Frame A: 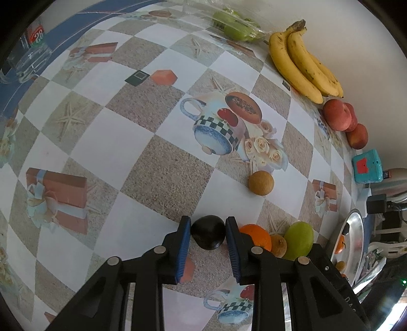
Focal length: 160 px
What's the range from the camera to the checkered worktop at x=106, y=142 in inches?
4.8
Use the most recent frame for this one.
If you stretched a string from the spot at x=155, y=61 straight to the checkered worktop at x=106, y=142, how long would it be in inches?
4.8
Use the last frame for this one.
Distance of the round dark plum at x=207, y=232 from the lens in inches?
4.6
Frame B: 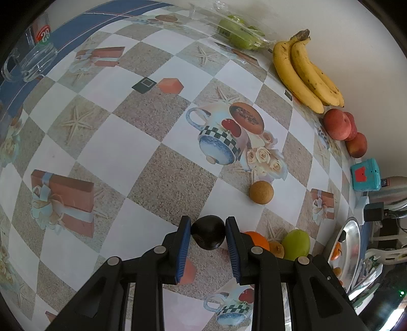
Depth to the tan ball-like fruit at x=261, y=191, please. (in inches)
6.0
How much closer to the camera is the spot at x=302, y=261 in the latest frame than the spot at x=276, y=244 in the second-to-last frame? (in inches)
3.0
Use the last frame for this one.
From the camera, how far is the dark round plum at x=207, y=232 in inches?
4.4
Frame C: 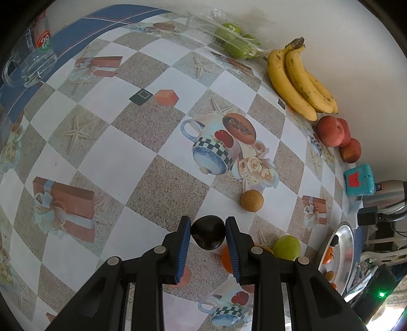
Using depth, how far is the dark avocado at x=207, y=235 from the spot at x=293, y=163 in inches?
7.6
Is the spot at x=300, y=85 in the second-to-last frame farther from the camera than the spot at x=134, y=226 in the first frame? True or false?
true
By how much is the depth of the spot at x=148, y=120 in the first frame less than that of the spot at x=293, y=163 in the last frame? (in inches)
3.4
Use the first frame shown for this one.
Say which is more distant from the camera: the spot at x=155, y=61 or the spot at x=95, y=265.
spot at x=155, y=61
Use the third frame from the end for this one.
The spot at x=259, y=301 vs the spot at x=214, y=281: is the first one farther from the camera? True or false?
false
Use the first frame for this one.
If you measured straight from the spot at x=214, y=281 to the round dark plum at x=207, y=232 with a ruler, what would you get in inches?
2.4
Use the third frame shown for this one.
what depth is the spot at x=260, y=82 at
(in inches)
9.8
